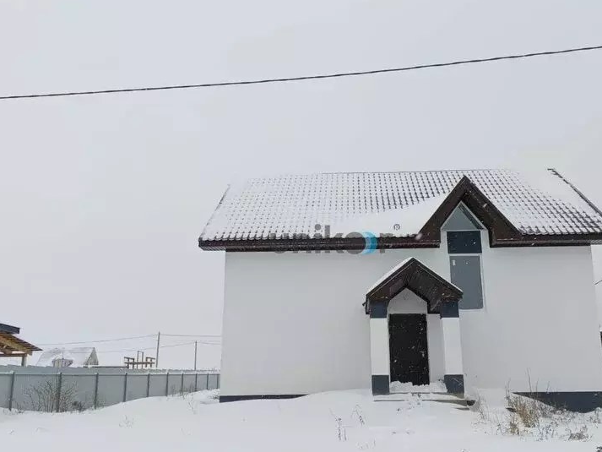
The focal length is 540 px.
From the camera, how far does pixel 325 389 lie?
13.9m

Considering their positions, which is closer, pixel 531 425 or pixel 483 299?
pixel 531 425

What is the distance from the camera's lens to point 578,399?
13.4 meters

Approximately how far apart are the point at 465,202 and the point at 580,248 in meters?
3.30

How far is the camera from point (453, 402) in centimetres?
1215

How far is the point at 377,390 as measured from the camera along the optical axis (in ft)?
41.4

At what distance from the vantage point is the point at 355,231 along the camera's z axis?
14.9 m

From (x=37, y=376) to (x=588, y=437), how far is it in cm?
1490

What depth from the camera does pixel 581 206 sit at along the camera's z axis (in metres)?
15.4

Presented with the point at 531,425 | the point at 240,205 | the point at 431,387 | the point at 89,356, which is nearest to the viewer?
the point at 531,425

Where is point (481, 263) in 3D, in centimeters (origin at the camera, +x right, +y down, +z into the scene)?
(495, 102, 1454)

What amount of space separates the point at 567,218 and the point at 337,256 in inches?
257

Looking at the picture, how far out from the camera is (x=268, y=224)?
15.5 m

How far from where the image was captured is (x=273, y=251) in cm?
1492

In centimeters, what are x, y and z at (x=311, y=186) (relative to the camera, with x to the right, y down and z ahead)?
(36, -134, 1835)

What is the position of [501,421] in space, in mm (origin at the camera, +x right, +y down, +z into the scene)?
(3994, 3877, 10449)

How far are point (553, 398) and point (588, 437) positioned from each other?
585cm

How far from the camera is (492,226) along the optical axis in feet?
47.1

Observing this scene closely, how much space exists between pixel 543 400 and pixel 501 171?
828 cm

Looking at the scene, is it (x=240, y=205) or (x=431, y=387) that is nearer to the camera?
(x=431, y=387)

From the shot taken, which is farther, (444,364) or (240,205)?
(240,205)

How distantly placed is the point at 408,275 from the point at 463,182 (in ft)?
10.4

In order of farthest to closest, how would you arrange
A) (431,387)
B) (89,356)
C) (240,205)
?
(89,356) > (240,205) > (431,387)
